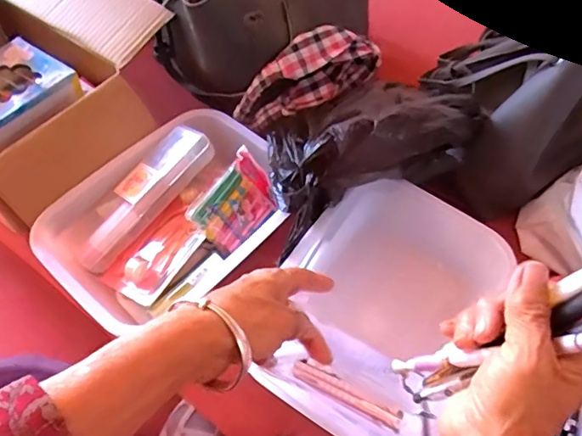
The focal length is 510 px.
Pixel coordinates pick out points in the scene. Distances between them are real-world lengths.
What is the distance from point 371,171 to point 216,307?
1.066 feet

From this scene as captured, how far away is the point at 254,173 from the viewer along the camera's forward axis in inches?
25.29

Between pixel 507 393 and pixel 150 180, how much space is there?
485mm

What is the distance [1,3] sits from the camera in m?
0.710

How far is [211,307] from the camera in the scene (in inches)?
11.63

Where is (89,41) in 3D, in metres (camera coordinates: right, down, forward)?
(-0.275, -0.242, 0.695)

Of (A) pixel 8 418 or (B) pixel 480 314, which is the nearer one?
(A) pixel 8 418

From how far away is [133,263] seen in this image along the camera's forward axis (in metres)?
0.571

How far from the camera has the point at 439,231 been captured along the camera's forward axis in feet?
1.977

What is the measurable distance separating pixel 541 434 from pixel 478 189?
0.453m

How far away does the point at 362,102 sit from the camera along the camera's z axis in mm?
616

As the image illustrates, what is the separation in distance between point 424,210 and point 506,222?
0.530 ft

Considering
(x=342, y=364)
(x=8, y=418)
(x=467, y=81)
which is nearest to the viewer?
(x=8, y=418)

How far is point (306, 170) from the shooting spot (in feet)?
1.801

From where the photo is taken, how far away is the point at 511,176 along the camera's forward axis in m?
0.638

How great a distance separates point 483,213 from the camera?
27.11 inches

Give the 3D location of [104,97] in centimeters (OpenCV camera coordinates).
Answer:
(-23.9, -15.5, 65.0)

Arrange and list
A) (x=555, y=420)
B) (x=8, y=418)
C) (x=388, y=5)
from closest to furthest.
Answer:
(x=8, y=418), (x=555, y=420), (x=388, y=5)

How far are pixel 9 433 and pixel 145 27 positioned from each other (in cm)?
57.2

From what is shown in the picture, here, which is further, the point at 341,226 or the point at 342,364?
the point at 341,226

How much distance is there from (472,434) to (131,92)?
0.593 m

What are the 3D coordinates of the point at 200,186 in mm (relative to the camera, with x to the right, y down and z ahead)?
(-118, -42, 664)
